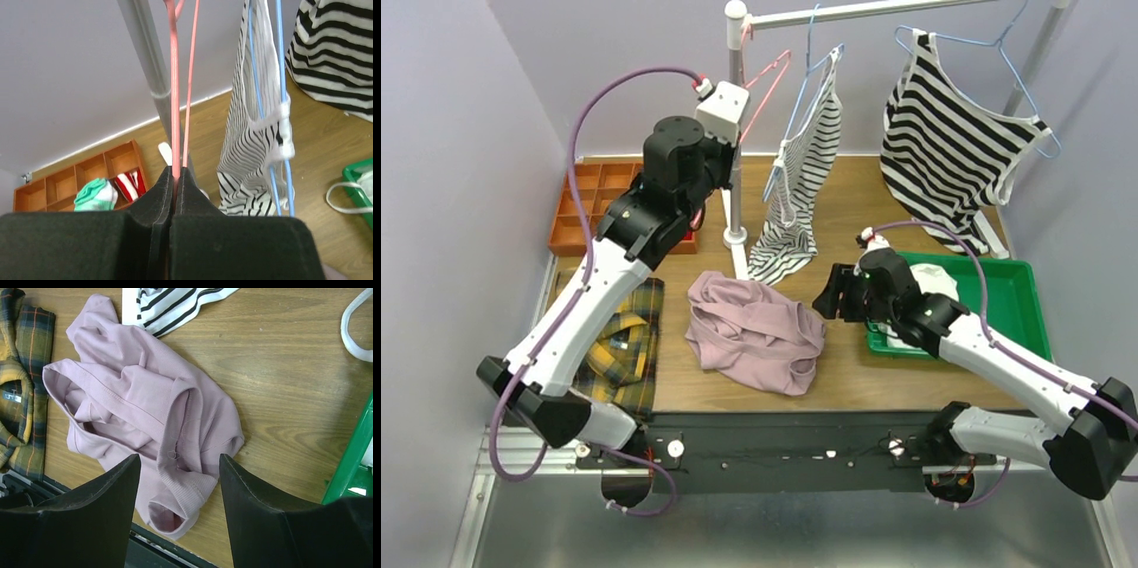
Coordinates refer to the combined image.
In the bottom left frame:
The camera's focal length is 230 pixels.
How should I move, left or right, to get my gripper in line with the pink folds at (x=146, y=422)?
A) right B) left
B
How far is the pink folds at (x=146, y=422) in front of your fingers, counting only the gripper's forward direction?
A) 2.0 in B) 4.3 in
B
